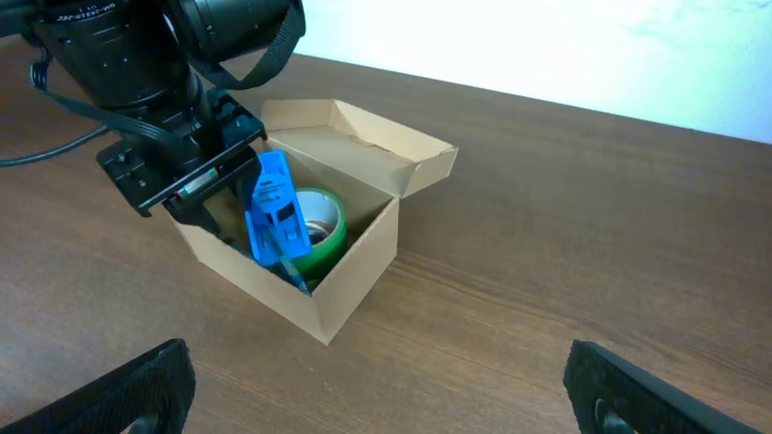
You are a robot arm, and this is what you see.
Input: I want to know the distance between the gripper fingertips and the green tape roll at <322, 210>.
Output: About 344mm
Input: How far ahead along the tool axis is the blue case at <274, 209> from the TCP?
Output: About 273mm
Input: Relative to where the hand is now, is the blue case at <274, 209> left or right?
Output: Left
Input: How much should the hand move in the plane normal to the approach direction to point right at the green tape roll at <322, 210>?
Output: Left: 68mm, down: 102mm
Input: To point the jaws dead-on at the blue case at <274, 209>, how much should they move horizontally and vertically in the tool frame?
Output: Left: 106mm, down: 80mm
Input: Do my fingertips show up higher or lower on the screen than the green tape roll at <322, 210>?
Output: Lower
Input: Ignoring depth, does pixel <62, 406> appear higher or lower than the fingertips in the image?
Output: Lower
